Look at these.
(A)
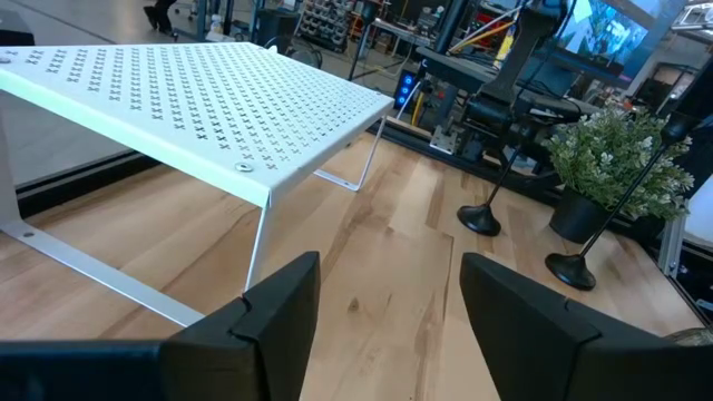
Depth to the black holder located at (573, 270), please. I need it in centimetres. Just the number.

52

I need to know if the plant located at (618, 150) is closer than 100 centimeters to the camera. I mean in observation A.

yes

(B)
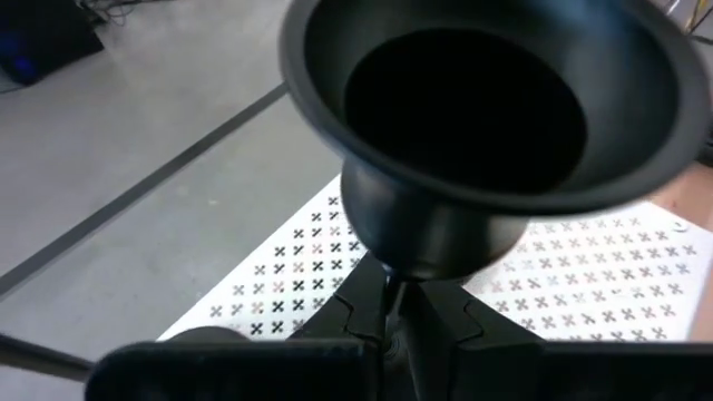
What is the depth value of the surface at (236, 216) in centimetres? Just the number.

138

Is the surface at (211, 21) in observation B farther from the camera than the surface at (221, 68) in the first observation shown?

yes

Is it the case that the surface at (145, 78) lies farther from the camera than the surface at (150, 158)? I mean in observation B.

yes

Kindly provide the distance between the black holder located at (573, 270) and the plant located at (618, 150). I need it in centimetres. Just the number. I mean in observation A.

20

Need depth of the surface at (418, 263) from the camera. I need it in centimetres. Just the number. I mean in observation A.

43

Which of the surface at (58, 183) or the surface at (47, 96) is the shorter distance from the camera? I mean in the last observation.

surface at (58, 183)

